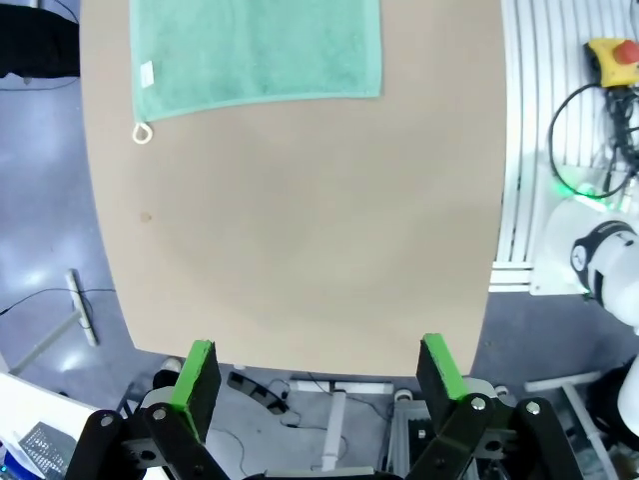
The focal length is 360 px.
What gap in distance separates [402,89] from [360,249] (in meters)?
0.209

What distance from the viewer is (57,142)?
4.737 ft

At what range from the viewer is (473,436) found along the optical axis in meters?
0.080

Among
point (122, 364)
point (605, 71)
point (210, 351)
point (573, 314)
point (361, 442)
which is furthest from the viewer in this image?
point (122, 364)

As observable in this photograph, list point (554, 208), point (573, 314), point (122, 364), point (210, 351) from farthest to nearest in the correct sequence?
1. point (122, 364)
2. point (573, 314)
3. point (554, 208)
4. point (210, 351)

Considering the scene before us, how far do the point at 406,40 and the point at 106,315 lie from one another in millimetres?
2049

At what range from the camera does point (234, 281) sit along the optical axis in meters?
0.518

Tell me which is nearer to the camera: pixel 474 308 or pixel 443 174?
pixel 443 174

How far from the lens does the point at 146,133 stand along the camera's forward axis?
0.453 meters

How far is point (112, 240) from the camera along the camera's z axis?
52.9cm

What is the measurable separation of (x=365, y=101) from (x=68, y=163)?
1.711m

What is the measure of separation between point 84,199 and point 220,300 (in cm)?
146.6

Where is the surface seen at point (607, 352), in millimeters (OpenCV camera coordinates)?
(1561, 570, 1451)

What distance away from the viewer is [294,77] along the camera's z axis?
1.319 ft

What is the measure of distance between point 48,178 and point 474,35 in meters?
2.009

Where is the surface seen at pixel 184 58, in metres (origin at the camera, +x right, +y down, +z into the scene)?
(-0.175, -0.245, 0.408)

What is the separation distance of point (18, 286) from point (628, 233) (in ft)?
9.694

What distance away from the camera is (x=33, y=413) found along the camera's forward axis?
2.808 feet

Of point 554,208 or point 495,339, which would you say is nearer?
point 554,208

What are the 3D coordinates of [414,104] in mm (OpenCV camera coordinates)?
(113, -167, 394)

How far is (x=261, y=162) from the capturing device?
0.448 m

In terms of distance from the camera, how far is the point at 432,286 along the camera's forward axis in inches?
18.72

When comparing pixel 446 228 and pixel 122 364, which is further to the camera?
pixel 122 364
